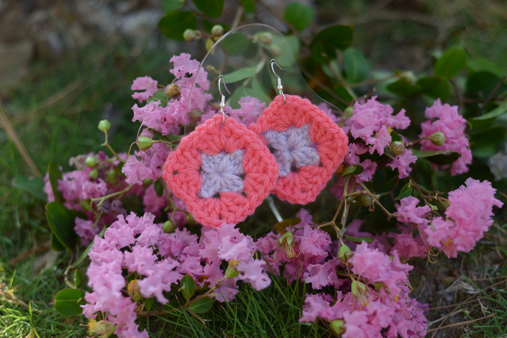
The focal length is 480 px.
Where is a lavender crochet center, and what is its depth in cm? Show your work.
Location: (292, 148)
Endpoints: (264, 132), (319, 163)
Size in pixels = √((319 - 264)² + (163 - 132)²) = 63 px
Actual size ≈ 3.7 cm
Depth = focal length × actual size / size in pixels = 480 × 3.7 / 63 = 28.2 cm
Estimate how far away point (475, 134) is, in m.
0.35
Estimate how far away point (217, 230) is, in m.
0.26
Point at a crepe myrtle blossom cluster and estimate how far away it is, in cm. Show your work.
Location: (162, 269)
Endpoints: (89, 283), (255, 249)
Size in pixels = √((255 - 89)² + (283 - 249)²) = 169 px
Actual size ≈ 9.1 cm
Depth = focal length × actual size / size in pixels = 480 × 9.1 / 169 = 25.8 cm
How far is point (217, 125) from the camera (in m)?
0.26
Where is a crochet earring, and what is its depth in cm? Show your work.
Location: (221, 171)
Endpoints: (212, 227), (221, 77)
Size in pixels = √((221 - 212)² + (227 - 77)²) = 150 px
Actual size ≈ 8.4 cm
Depth = focal length × actual size / size in pixels = 480 × 8.4 / 150 = 26.9 cm
